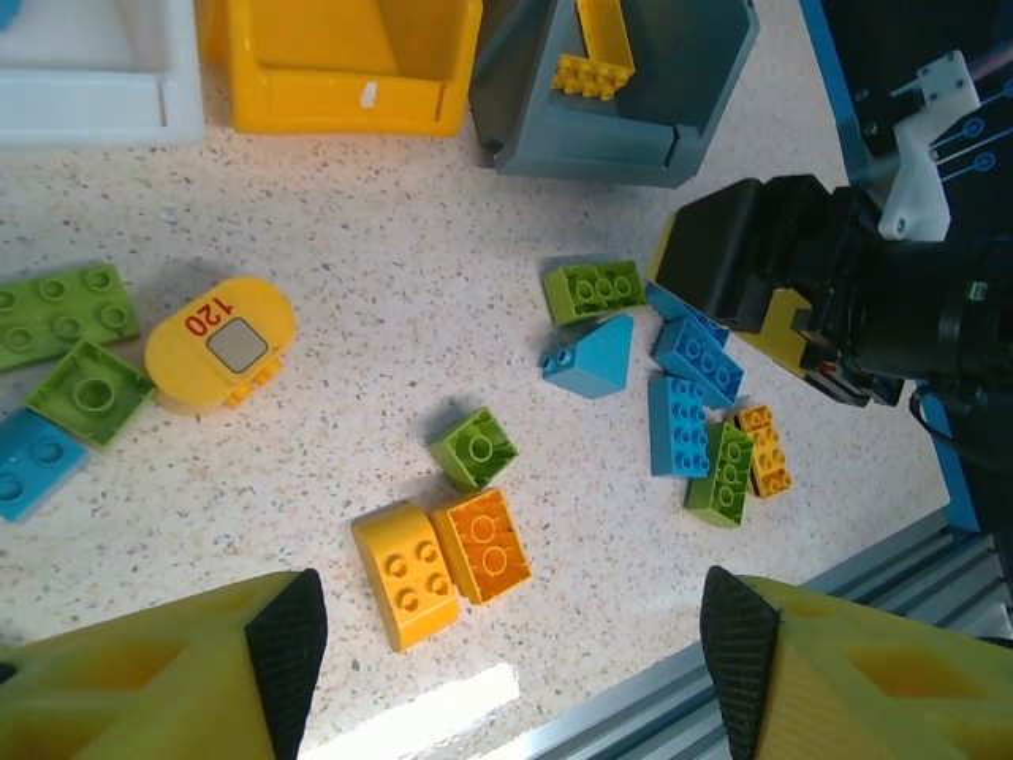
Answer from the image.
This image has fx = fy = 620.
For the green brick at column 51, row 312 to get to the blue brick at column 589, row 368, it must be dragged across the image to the right.
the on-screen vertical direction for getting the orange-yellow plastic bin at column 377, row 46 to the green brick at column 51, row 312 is down
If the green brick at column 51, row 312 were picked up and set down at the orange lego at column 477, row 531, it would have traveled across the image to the right.
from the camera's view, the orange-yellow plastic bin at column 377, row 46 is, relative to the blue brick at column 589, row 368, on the left.
